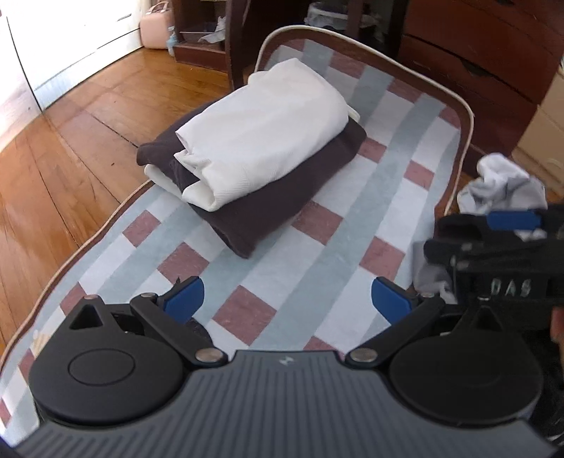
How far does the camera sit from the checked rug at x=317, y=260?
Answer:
41.2 centimetres
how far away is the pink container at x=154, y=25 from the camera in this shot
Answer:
86.0 centimetres
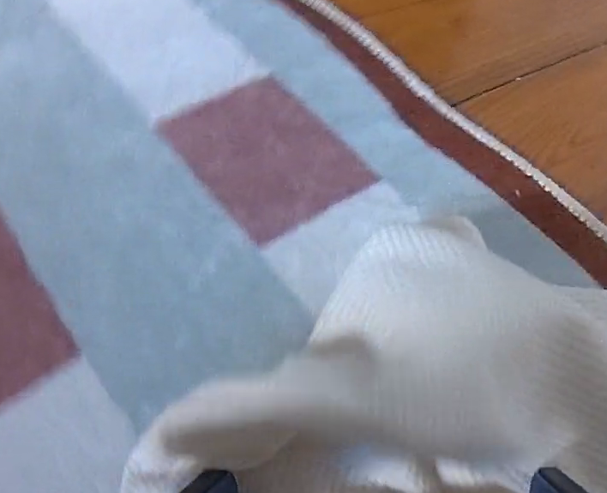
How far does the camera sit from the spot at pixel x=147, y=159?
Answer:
22.3 centimetres
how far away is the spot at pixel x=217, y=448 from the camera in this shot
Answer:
14.1 centimetres
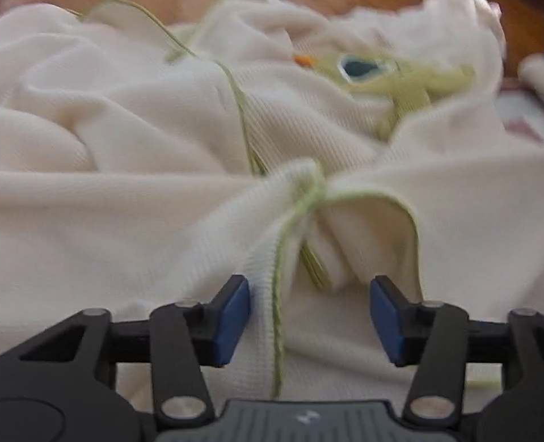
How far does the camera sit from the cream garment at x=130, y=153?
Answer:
18.7 centimetres
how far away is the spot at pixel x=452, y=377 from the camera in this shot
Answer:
7.0 centimetres
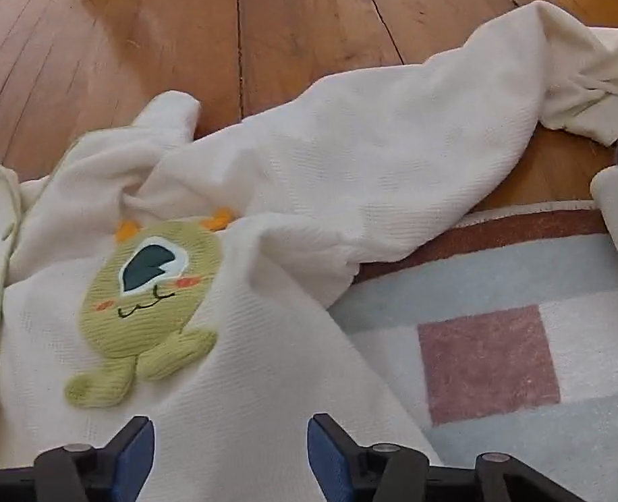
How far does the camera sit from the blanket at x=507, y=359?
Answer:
25.7 centimetres
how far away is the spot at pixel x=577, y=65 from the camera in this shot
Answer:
32.8 centimetres
